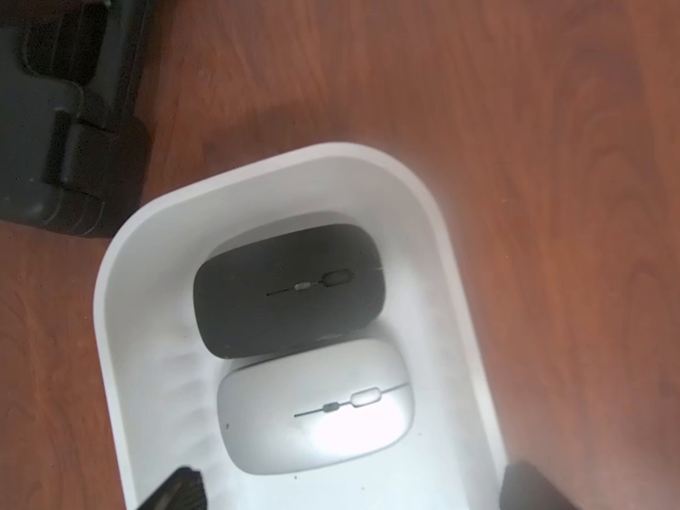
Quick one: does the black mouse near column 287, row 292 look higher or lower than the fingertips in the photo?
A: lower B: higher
B
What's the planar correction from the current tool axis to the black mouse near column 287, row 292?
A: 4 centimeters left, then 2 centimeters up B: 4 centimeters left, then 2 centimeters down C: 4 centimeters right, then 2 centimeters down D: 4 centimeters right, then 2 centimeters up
B
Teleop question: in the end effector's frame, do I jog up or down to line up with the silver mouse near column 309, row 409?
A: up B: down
B
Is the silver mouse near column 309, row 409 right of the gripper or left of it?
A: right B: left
B
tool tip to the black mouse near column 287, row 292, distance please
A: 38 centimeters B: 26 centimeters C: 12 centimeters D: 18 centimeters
C
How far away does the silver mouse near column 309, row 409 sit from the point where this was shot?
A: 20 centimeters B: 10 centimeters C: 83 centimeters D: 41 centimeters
A
